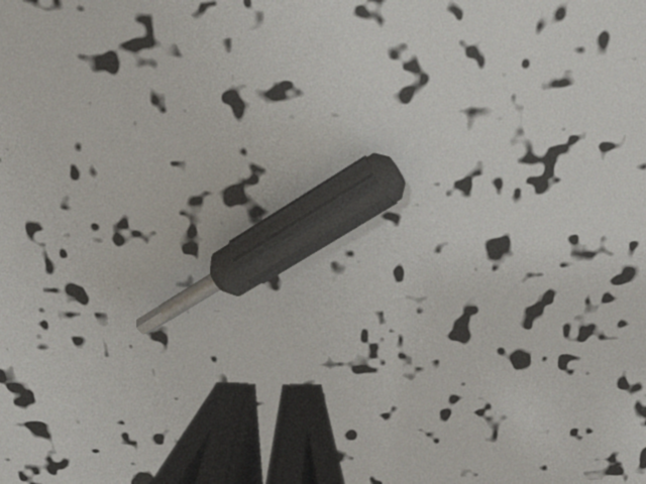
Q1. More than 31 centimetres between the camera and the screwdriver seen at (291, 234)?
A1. No

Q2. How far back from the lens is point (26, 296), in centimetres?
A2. 21.4 centimetres

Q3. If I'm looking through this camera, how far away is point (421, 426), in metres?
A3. 0.224 metres

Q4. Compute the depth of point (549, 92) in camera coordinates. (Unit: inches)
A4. 6.9 inches

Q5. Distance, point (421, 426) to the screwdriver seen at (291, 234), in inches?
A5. 3.5 inches

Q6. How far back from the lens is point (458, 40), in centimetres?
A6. 17.3 centimetres

